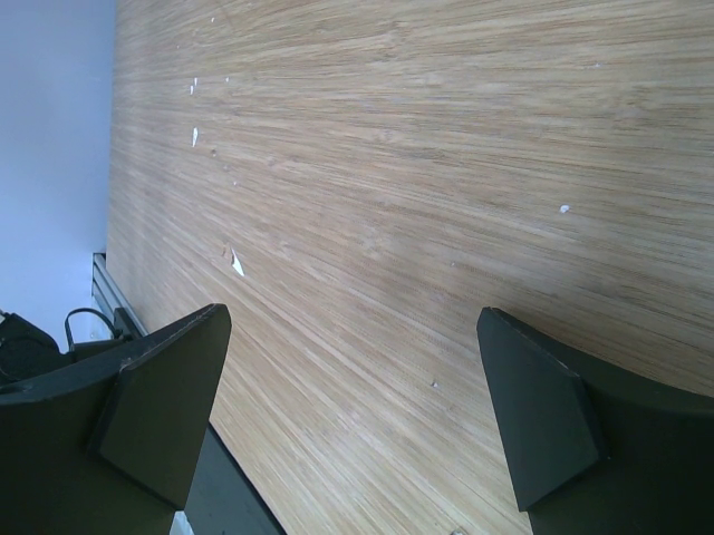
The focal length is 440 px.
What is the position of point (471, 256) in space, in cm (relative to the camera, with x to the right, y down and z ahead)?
(4.1, -0.4, 15.7)

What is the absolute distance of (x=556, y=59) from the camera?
132mm

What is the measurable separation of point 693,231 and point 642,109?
0.035 meters

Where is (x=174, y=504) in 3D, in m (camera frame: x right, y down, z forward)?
(-0.046, 0.060, 0.109)

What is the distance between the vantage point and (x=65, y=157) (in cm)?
65.6

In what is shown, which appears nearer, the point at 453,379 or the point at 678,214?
the point at 678,214

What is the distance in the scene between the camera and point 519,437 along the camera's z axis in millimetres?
113

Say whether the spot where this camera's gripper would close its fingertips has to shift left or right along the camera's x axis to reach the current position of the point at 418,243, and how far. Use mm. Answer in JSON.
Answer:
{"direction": "right", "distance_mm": 27}

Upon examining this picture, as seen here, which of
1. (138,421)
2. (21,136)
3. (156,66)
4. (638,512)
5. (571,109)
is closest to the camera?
(638,512)

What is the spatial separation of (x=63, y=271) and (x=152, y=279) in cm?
34.7

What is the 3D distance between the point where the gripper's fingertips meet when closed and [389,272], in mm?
46

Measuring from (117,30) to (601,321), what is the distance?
2.284 ft

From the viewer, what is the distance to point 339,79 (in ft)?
0.702

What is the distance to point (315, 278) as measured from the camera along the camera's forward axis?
23.4cm

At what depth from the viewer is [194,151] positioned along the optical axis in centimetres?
36.8

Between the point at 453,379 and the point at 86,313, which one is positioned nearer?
the point at 453,379

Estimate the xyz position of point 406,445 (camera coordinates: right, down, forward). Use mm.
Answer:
(20, 75, 184)

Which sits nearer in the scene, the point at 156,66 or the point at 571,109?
the point at 571,109

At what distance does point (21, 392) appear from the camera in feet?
0.238

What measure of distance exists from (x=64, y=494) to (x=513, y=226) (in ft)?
0.438

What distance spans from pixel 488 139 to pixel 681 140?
0.188 ft

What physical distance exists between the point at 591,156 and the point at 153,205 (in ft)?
1.466

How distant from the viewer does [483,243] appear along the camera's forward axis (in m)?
0.153

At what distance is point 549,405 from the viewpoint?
0.095m

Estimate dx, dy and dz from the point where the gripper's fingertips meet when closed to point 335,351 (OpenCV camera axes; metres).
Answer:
(-0.009, 0.025, 0.072)

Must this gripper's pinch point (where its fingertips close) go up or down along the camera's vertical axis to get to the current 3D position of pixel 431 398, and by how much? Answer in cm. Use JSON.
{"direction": "down", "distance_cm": 3.4}

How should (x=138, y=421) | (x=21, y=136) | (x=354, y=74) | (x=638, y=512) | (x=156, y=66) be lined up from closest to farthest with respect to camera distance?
1. (x=638, y=512)
2. (x=138, y=421)
3. (x=354, y=74)
4. (x=156, y=66)
5. (x=21, y=136)
